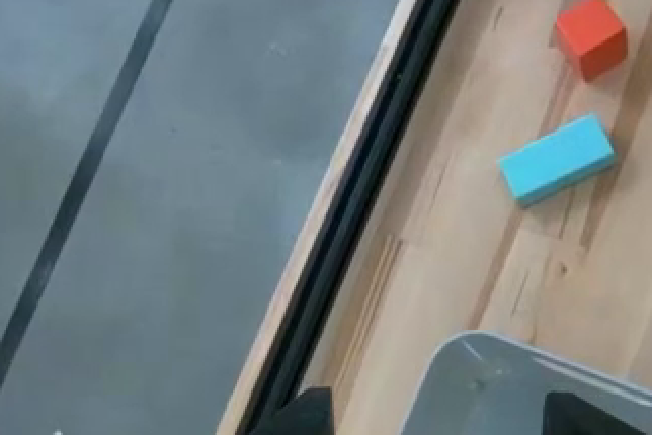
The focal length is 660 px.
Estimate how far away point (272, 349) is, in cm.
42.0
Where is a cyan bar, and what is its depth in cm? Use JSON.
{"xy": [559, 156], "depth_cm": 37.7}
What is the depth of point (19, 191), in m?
1.87
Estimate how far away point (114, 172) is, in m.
1.74
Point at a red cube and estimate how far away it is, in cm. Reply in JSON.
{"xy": [592, 33], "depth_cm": 37.1}
